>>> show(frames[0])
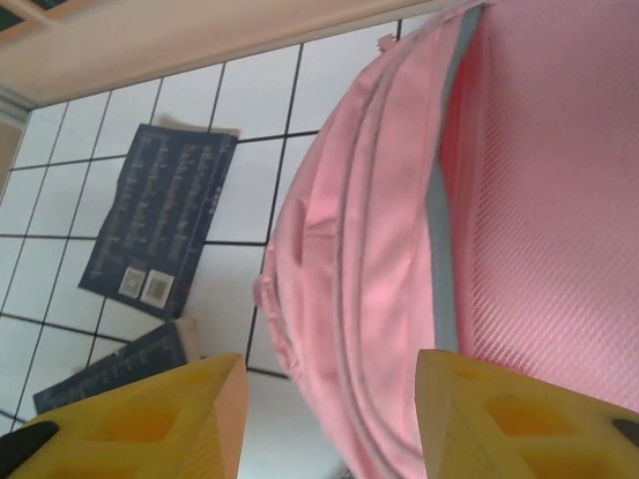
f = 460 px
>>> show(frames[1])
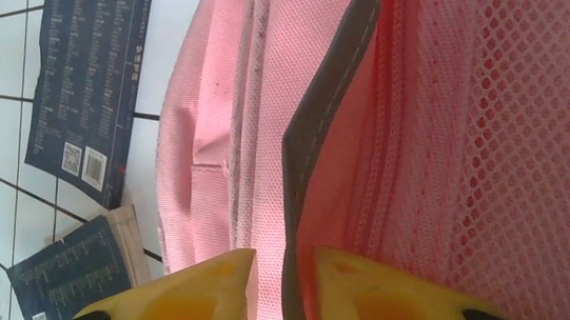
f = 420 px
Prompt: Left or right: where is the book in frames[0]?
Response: left

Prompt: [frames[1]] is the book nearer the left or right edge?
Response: left

